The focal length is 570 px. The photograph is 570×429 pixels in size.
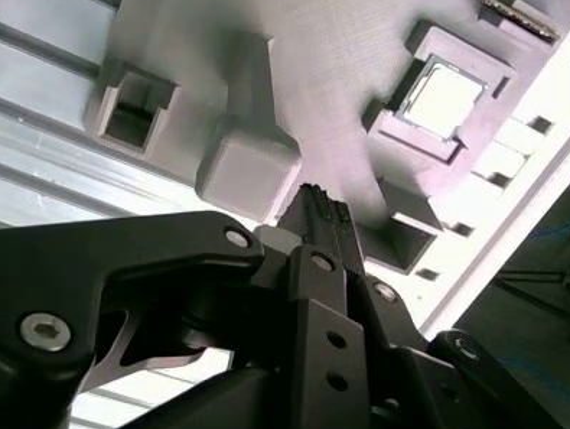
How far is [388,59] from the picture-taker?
315 mm

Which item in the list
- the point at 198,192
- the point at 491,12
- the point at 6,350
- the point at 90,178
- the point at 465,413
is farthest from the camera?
the point at 90,178

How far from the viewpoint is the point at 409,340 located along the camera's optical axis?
0.114 meters

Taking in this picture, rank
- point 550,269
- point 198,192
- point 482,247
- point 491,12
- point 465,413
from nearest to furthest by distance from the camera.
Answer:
point 465,413, point 198,192, point 491,12, point 482,247, point 550,269

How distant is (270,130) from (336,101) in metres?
0.141

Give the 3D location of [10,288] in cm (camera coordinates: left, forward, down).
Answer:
(3.7, 7.6, 1.0)

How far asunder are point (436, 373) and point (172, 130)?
0.257m

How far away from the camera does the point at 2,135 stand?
0.327 m

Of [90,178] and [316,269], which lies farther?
[90,178]

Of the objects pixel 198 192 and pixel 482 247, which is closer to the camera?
pixel 198 192

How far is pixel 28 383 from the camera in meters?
0.066

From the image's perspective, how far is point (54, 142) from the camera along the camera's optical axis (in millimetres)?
331

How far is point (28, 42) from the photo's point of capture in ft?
0.998

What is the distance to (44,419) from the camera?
7.1 cm

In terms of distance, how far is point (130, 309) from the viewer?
99 mm

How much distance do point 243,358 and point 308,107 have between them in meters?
0.233

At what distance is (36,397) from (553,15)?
0.322 metres

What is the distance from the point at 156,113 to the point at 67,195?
0.344 feet

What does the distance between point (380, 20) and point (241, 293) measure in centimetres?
23.3

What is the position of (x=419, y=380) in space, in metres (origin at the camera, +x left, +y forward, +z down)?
(-0.022, 0.093, 0.027)

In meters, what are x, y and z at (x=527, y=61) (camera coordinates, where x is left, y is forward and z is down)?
(-0.132, 0.320, -0.083)

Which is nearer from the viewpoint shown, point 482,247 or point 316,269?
point 316,269

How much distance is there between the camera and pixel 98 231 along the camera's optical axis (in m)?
0.097
